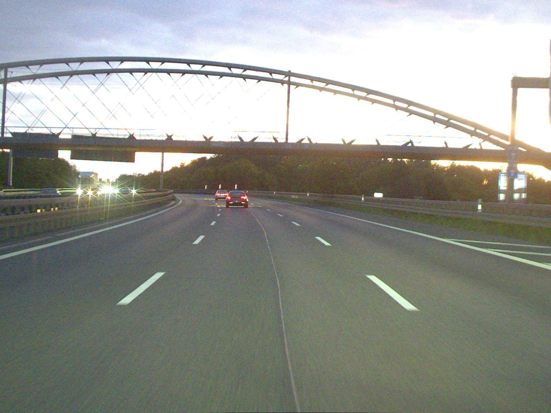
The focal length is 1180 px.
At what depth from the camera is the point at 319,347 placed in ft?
37.4

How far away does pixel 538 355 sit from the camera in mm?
10965

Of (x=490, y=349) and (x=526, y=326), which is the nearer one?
(x=490, y=349)

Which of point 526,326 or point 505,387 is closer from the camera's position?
point 505,387

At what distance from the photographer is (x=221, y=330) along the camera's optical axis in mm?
12790

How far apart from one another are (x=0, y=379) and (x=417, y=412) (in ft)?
11.5

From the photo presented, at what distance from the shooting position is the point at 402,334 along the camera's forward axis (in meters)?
12.5

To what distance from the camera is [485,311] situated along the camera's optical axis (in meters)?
14.8

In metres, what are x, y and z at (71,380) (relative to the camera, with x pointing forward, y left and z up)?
(9.43, 1.62, -1.38)

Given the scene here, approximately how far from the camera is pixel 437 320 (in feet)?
45.3

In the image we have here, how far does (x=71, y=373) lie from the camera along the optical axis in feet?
32.2

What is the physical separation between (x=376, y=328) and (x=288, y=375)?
3568 millimetres

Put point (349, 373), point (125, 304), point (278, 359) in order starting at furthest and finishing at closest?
1. point (125, 304)
2. point (278, 359)
3. point (349, 373)

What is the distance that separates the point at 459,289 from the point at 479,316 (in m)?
3.88

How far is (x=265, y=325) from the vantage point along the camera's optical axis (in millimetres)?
13281

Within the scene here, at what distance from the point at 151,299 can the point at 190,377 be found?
21.4ft

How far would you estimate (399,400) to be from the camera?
8.54 m

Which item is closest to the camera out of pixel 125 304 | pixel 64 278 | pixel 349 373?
pixel 349 373

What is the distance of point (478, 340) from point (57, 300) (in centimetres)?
641

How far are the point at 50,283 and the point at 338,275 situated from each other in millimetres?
5249

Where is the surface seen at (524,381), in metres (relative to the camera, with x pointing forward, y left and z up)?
(9.48, -2.00, -1.40)

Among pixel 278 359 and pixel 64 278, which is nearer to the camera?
pixel 278 359

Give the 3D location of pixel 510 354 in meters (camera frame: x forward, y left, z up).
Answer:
(10.98, -2.20, -1.37)
